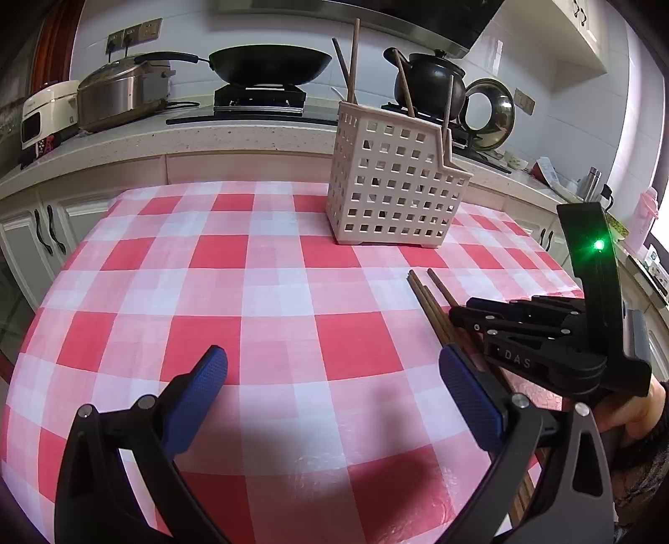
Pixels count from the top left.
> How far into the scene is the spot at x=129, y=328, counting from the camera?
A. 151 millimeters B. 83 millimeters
A
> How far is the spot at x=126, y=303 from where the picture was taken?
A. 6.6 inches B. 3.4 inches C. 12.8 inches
A
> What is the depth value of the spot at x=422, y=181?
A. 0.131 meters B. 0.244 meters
B
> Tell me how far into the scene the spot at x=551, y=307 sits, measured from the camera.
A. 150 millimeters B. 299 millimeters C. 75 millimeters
A
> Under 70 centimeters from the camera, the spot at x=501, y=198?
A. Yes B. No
A
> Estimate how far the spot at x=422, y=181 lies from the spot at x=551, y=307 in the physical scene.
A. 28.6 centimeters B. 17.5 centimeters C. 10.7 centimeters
B
